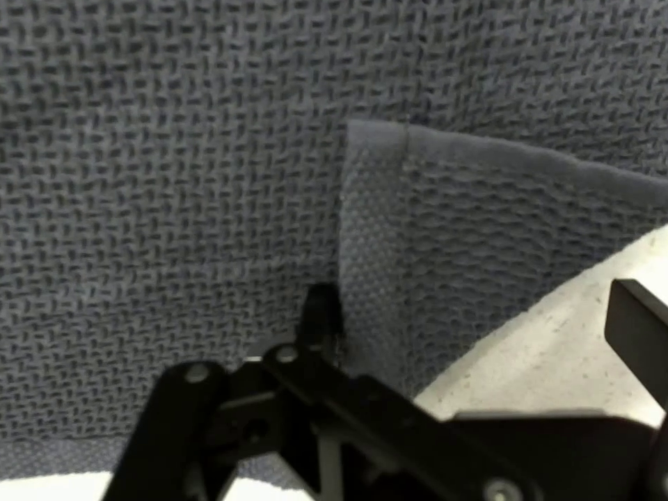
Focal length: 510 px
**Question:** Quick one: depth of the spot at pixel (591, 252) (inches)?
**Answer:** Looks like 5.5 in.

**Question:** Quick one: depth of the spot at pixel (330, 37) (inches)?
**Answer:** Looks like 4.8 in.

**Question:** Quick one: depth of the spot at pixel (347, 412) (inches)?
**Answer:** Looks like 3.5 in.

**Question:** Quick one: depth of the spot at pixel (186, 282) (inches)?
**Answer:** Looks like 6.1 in.

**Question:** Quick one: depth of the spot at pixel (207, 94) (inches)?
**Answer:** Looks like 5.0 in.

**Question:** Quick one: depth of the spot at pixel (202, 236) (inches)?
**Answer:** Looks like 5.9 in.

